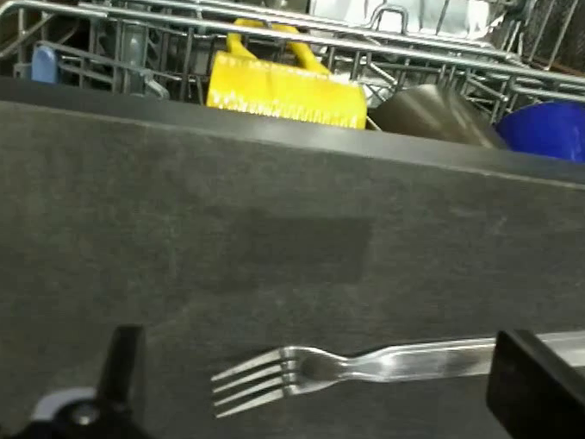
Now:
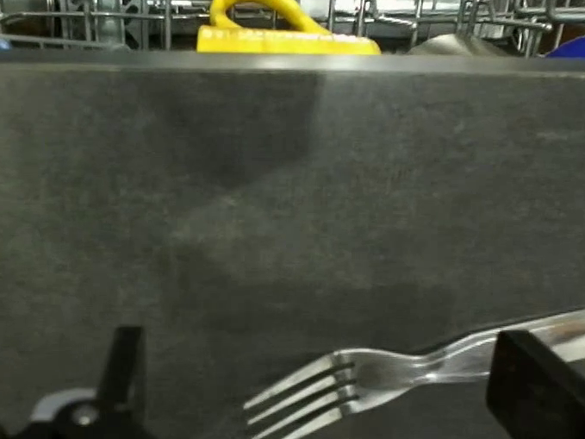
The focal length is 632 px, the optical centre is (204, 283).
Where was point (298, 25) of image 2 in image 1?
[301, 59]
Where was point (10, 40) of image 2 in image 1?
[55, 49]
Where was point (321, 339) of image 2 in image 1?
[276, 336]
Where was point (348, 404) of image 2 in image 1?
[289, 387]
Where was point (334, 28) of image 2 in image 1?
[332, 66]
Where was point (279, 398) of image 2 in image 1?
[238, 376]
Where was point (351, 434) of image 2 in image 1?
[290, 409]
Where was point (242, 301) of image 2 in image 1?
[220, 301]
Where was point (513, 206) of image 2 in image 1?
[428, 258]
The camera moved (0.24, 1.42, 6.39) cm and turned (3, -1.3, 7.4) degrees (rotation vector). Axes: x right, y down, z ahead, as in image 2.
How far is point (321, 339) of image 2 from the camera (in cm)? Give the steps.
In image 1: (276, 336)
Lens distortion: small
Without the rotation = (276, 336) rotated by (-3, 1.3, -7.4) degrees = (299, 359)
Parallax in x = 299 - 321 = -22 px
Pixels from centre = 299 - 204 = 95 px
Depth = (focal length × move right - pixels from centre × move ahead) / parallax = (632 × 0.24 - 95 × 6.39) / (-22) = (151.68 - 607.05) / (-22) = -455.37 / (-22) = 20.7 cm
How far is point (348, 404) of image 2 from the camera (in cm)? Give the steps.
In image 1: (289, 387)
Lens distortion: small
Without the rotation = (289, 387) rotated by (-3, 1.3, -7.4) degrees = (320, 409)
Parallax in x = 320 - 348 = -28 px
Pixels from centre = 320 - 204 = 116 px
Depth = (focal length × move right - pixels from centre × move ahead) / parallax = (632 × 0.24 - 116 × 6.39) / (-28) = (151.68 - 741.24) / (-28) = -589.56 / (-28) = 21.1 cm
